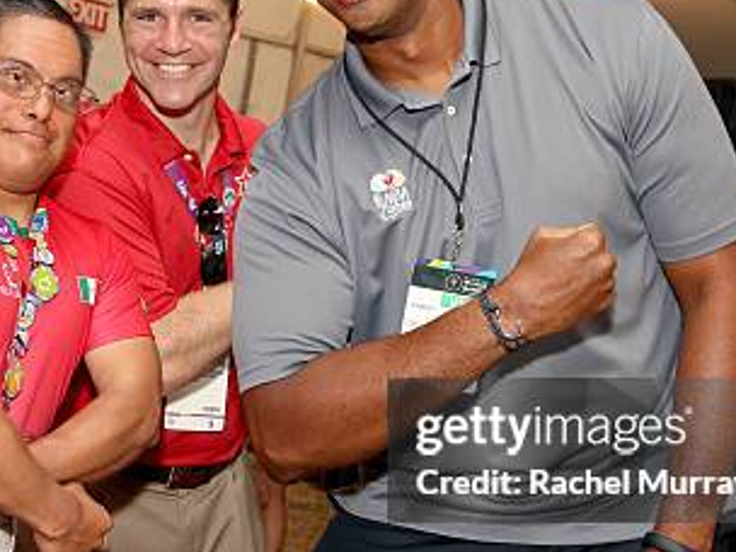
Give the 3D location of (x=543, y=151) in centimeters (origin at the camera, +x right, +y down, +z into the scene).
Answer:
(22, -16, 163)

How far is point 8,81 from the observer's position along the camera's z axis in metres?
1.84

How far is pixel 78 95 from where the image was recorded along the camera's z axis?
192cm

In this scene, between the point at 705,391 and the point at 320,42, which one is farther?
the point at 320,42

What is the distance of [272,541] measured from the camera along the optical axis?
3.57 metres

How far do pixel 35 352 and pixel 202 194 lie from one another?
57 centimetres

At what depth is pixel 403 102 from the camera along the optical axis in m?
1.71

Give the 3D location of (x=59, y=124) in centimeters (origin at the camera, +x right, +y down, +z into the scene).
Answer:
(-46, -23, 186)

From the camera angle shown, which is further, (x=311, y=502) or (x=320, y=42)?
(x=320, y=42)

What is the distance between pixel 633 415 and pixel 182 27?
1.12 m

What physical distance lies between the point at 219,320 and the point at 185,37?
1.80 feet

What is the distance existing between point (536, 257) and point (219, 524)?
3.40 feet

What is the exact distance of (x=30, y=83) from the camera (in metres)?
1.85

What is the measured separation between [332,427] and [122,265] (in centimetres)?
57

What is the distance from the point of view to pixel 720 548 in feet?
5.84

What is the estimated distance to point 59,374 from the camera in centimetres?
189

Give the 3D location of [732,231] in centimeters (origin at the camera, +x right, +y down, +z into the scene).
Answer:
(47, -6, 169)

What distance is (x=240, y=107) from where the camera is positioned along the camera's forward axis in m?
9.68

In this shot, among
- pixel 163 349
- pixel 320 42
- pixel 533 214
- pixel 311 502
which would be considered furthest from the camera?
pixel 320 42

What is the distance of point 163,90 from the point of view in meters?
2.29

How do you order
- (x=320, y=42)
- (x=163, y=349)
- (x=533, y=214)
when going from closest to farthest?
(x=533, y=214) → (x=163, y=349) → (x=320, y=42)

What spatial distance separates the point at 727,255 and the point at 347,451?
561 millimetres

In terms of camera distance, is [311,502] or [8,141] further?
[311,502]
